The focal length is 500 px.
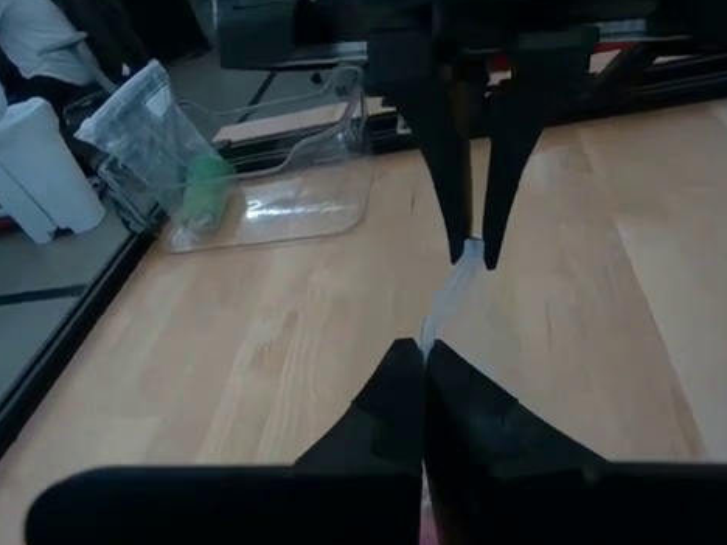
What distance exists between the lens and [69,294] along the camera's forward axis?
2024 millimetres

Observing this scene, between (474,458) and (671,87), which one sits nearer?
(474,458)

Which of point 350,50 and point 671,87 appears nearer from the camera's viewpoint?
point 350,50

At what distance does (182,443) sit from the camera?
1.137 feet

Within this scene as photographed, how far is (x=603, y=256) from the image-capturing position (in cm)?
37.9

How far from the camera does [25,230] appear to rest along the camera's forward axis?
7.787 feet

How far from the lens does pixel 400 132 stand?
582mm

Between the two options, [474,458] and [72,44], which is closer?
[474,458]

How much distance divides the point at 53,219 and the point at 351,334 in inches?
96.85

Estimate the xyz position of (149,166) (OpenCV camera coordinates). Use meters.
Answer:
(-0.211, -0.105, 0.501)

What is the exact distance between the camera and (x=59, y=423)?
1.286 ft

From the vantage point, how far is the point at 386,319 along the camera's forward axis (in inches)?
15.31

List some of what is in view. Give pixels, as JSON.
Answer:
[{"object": "clear tray", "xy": [294, 185]}]

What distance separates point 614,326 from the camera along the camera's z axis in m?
0.328

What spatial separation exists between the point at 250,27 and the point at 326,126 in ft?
1.626

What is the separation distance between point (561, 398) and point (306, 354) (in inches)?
7.17

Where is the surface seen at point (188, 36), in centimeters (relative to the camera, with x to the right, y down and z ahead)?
(-145.4, -196.8, 420.5)

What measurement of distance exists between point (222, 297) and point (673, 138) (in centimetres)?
45.1
